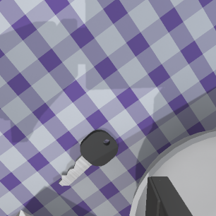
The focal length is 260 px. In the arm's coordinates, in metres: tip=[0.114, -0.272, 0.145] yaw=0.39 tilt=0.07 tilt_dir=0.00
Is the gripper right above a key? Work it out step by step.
Key: pixel (91, 154)
Spot straight below the gripper: (63, 147)
Gap right in the image ≈ 0.017 m
Gap up in the image ≈ -0.004 m
Image right, in the arm's axes = (cos(yaw), sin(yaw)) = (cos(0.39), sin(0.39)) = (0.925, 0.380)
Image up, in the arm's axes = (-sin(yaw), cos(yaw)) = (-0.380, 0.925)
Move = gap right × image right + gap up × image up = 0.017 × (0.925, 0.380) + (-0.004) × (-0.380, 0.925) = (0.017, 0.003) m
Goal = tip + move = (0.114, -0.272) + (0.017, 0.003) = (0.131, -0.269) m
Length of the move = √(0.017² + 0.003²) = 0.017 m
Lined up (within 0.02 m)? 0.017 < 0.02, so yes
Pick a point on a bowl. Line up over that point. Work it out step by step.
Bowl: pixel (213, 176)
Spot straight below the gripper: (63, 147)
Gap right in the image ≈ 0.094 m
Gap up in the image ≈ -0.020 m
Image right, in the arm's axes = (cos(yaw), sin(yaw)) = (cos(0.39), sin(0.39)) = (0.925, 0.380)
Image up, in the arm's axes = (-sin(yaw), cos(yaw)) = (-0.380, 0.925)
Move = gap right × image right + gap up × image up = 0.094 × (0.925, 0.380) + (-0.020) × (-0.380, 0.925) = (0.095, 0.017) m
Goal = tip + move = (0.114, -0.272) + (0.095, 0.017) = (0.209, -0.255) m
Length of the move = √(0.095² + 0.017²) = 0.097 m
Lined up to begin with (within 0.02 m)? 0.097 ≥ 0.02, so no
